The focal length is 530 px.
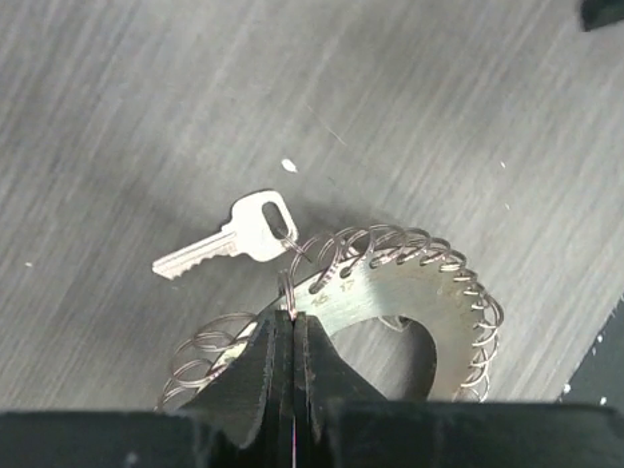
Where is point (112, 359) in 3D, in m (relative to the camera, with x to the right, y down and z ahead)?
(-0.072, 0.045, 0.187)

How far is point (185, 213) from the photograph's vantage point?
0.186 m

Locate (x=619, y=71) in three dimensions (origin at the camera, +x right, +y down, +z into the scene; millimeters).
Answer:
(138, -73, 239)

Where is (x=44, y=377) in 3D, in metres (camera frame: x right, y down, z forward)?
(-0.094, 0.051, 0.181)

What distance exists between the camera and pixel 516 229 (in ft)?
0.780

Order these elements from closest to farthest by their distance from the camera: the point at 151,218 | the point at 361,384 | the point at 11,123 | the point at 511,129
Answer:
1. the point at 361,384
2. the point at 11,123
3. the point at 151,218
4. the point at 511,129

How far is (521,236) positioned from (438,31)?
98 mm

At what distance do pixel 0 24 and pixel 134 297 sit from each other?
0.095 metres

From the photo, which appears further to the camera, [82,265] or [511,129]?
[511,129]

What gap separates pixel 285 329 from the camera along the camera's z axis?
121mm

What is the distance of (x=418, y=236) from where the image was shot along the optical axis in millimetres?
176

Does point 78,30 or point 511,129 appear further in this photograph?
point 511,129

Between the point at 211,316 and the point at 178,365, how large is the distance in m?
0.022

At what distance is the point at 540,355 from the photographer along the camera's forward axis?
259mm

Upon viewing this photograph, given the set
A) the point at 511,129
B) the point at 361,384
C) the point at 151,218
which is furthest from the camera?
the point at 511,129

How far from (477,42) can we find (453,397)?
14.7 centimetres

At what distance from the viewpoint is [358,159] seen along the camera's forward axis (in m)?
0.204

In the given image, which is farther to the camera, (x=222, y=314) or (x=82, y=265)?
(x=222, y=314)

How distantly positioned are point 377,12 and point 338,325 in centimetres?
11.4

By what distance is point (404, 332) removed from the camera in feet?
0.749

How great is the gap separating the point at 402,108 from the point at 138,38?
0.326 ft

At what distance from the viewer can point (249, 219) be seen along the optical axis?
194 mm

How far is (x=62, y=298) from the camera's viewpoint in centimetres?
17.7
